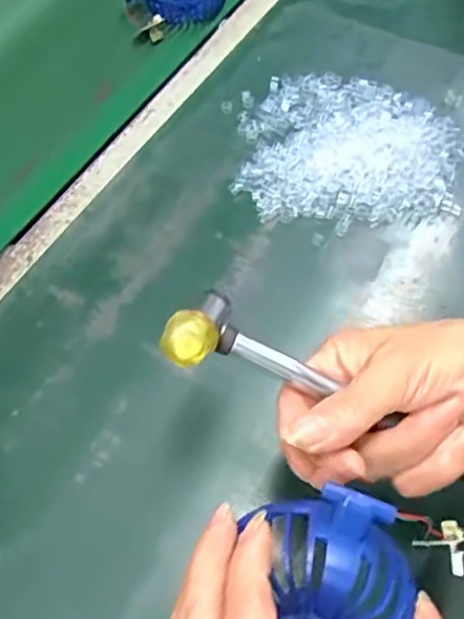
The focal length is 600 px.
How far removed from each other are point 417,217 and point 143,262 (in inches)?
8.30

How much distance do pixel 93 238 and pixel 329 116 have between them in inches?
8.72

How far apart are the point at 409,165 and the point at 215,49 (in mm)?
233

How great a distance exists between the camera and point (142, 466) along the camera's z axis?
38.2 cm

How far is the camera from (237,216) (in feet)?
1.521

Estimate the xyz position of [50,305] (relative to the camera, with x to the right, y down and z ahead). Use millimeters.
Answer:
(-130, -3, 428)

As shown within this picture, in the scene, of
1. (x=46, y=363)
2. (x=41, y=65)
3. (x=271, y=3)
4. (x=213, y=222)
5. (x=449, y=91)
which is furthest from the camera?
(x=41, y=65)

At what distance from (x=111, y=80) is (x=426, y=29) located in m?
0.359

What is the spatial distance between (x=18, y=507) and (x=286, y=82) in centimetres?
39.7

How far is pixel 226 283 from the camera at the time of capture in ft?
1.421

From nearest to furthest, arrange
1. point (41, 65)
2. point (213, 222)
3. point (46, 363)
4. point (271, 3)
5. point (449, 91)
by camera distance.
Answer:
point (46, 363) → point (213, 222) → point (449, 91) → point (271, 3) → point (41, 65)

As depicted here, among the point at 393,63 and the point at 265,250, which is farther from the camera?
the point at 393,63

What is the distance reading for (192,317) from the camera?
275mm

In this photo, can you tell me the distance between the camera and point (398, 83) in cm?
52.4

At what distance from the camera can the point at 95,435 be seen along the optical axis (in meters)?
0.384

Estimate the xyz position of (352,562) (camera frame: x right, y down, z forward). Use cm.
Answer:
(4.7, 9.9, 24.5)

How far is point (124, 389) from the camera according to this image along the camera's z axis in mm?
397

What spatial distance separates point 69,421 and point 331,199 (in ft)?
0.810

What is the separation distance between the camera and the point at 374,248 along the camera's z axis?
0.445 m

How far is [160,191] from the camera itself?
48.3 centimetres

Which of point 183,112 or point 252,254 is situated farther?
point 183,112

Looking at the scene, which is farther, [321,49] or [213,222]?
[321,49]

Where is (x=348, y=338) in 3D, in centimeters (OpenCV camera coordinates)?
(5.8, 1.4, 30.7)
